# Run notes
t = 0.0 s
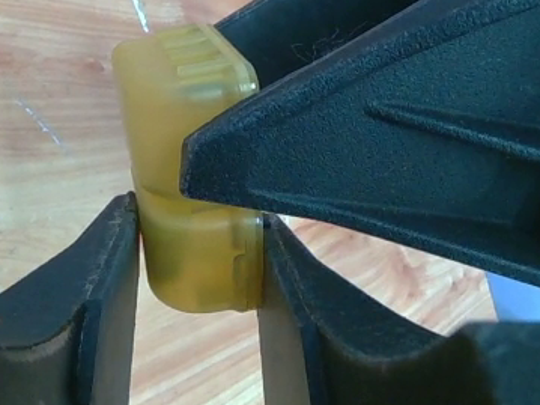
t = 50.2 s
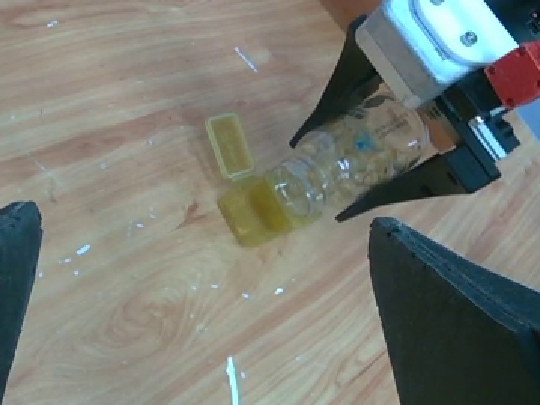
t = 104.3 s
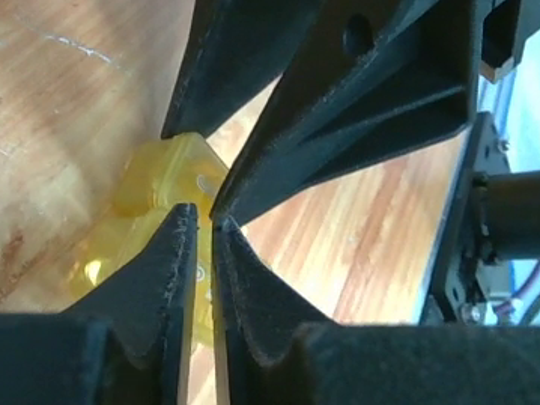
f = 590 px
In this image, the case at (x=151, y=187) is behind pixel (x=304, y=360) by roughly 13.2 cm.
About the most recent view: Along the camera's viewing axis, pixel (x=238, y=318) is 8.3 cm out.
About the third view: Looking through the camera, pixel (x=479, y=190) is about 43.8 cm away.
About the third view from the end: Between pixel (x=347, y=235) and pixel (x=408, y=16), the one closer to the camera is pixel (x=408, y=16).
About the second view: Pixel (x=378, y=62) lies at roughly 23.9 cm from the camera.
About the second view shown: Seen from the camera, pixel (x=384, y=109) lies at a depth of 36.1 cm.
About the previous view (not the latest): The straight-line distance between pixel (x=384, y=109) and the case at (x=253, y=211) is 10.1 cm.
